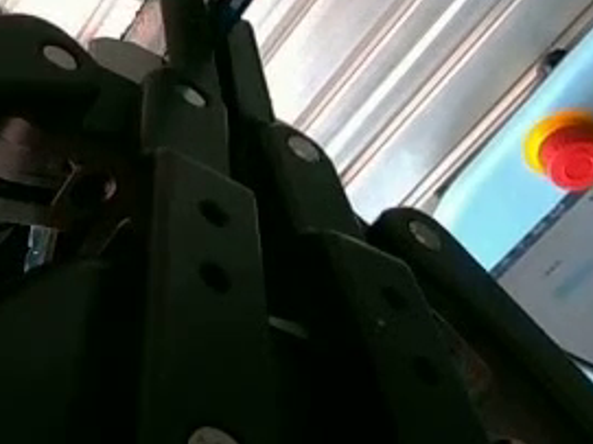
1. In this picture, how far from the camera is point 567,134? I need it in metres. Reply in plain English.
The range from the camera to point 567,134 is 0.419 m.
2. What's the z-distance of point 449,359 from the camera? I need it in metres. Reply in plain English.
Point 449,359 lies at roughly 0.098 m from the camera.
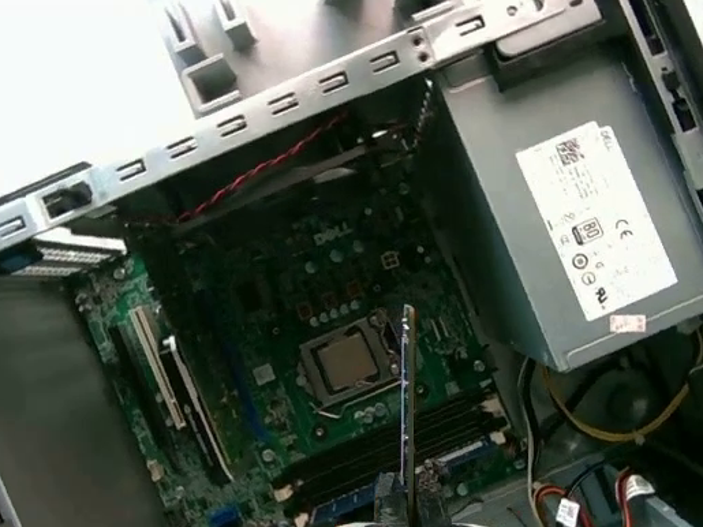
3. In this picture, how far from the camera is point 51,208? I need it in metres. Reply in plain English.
The range from the camera to point 51,208 is 0.221 m.
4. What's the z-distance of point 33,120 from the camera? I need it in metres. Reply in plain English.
Point 33,120 lies at roughly 0.397 m from the camera.
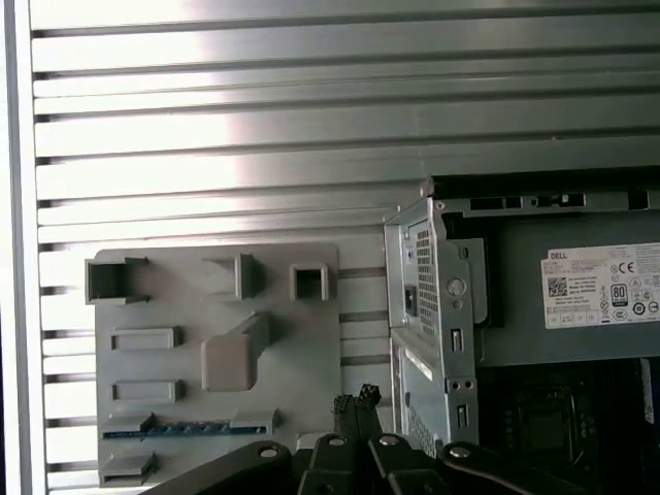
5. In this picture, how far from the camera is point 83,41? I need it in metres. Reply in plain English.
The range from the camera to point 83,41 is 0.378 m.
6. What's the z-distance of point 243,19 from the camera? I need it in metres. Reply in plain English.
Point 243,19 lies at roughly 0.380 m from the camera.
